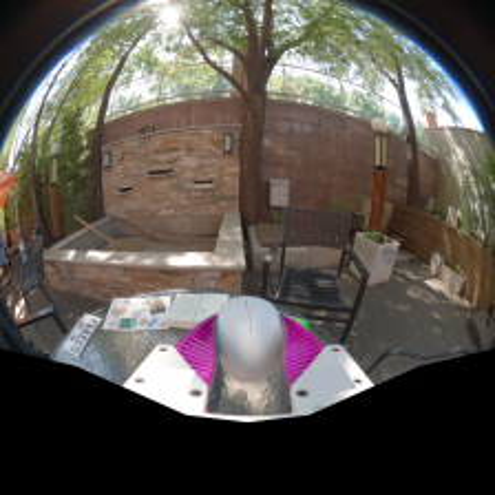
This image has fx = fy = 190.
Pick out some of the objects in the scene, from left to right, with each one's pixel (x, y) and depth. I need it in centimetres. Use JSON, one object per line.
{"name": "tree", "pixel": [96, 155], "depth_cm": 242.6}
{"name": "open book", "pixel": [186, 310], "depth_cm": 47.9}
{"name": "wall lamp", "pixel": [228, 140], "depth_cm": 260.3}
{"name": "gray electrical box", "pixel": [279, 188], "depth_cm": 307.6}
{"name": "black metal chair", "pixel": [299, 288], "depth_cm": 117.2}
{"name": "white planter box", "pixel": [378, 259], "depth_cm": 177.6}
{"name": "outdoor lamp post", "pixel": [378, 127], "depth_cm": 170.1}

